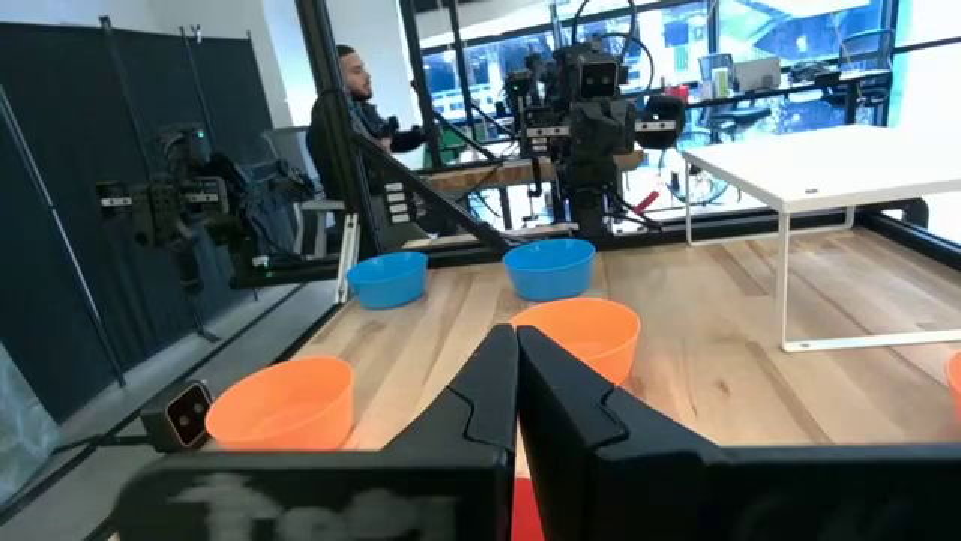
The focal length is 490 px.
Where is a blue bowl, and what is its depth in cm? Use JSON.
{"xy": [392, 284], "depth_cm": 65.6}
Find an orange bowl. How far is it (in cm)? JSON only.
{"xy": [286, 408], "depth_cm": 45.1}
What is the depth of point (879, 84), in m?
4.123
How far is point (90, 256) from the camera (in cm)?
225.6
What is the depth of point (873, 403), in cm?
34.2
